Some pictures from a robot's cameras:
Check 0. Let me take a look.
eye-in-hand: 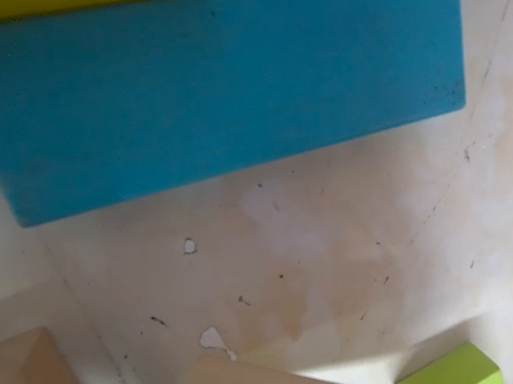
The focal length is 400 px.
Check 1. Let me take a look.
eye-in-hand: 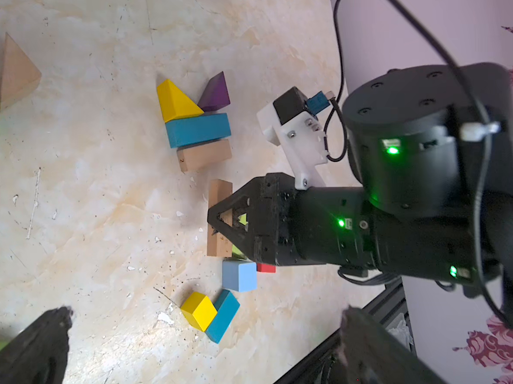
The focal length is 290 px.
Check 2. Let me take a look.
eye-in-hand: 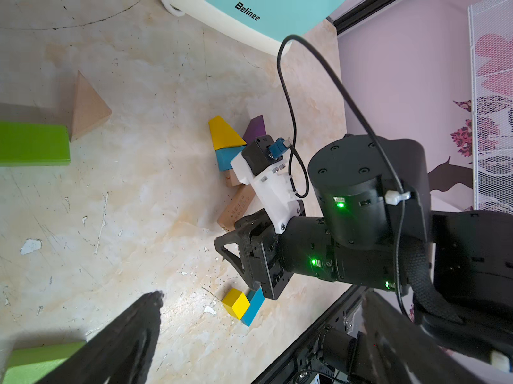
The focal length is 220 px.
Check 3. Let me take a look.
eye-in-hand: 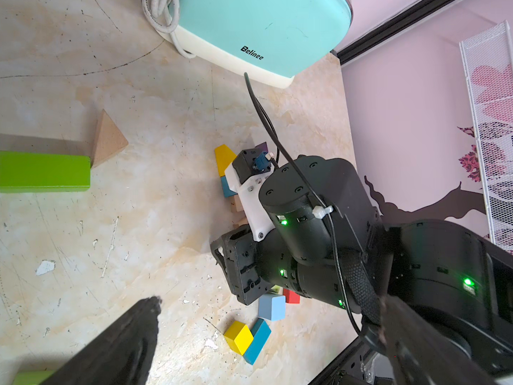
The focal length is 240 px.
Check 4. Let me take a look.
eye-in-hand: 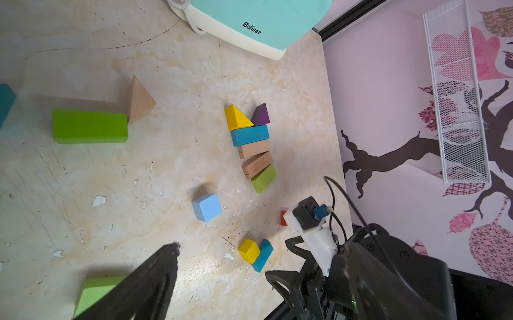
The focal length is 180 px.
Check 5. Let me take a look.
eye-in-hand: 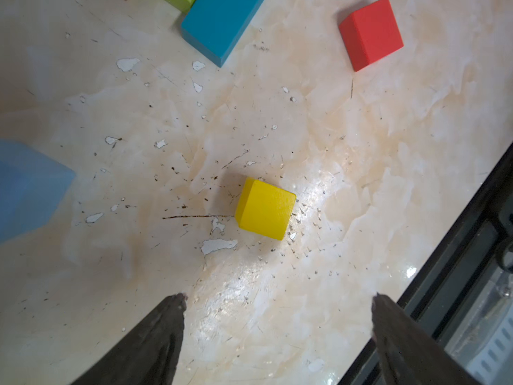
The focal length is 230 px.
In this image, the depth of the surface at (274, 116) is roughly 14.1 centimeters.
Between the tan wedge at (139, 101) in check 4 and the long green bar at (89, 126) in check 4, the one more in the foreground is the long green bar.
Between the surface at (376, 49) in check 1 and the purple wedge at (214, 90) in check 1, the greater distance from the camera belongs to the surface at (376, 49) in check 1.
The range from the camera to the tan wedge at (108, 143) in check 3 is 24.7 centimeters.
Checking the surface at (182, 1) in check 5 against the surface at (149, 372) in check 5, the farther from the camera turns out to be the surface at (182, 1) in check 5.
